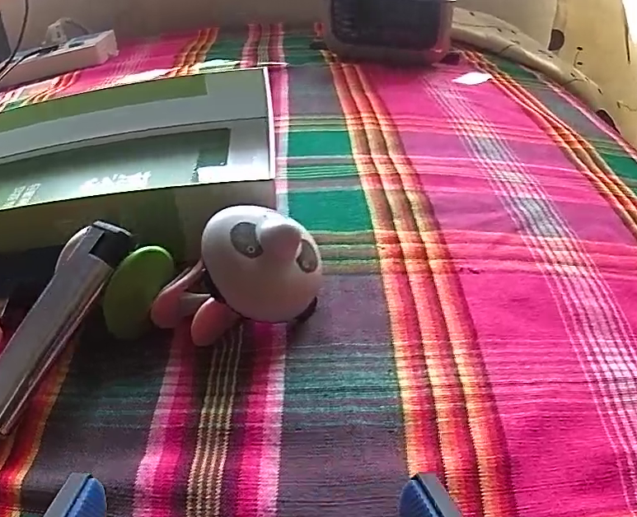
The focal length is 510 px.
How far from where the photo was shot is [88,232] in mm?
162

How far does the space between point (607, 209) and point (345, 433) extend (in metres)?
0.205

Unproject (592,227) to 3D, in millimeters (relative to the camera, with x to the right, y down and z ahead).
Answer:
(140, -21, 233)

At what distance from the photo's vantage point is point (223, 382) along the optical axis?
0.510ft

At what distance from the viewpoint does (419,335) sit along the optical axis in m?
0.173

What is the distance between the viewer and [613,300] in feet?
0.624

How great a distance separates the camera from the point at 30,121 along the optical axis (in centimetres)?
29.4

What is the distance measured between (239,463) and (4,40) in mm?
613

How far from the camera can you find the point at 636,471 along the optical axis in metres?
0.128

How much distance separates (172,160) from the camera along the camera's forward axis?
27.6cm

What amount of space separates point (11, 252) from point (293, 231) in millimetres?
124

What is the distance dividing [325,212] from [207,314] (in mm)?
92

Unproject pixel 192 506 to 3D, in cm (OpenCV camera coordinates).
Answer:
(-3.3, 6.6, 12.0)

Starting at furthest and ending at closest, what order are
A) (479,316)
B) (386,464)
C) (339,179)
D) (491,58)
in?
(491,58), (339,179), (479,316), (386,464)

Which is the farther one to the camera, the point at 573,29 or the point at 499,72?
the point at 573,29

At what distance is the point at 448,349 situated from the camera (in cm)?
16.8

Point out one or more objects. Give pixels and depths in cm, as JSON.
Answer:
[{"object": "open green box", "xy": [21, 224], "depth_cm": 18.2}, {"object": "green disc", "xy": [137, 291], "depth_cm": 16.0}, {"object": "silver bar", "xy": [42, 339], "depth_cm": 14.1}, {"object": "power strip", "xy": [21, 62], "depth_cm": 47.5}, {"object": "grey round toy", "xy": [260, 263], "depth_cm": 16.3}]

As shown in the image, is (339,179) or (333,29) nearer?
(339,179)
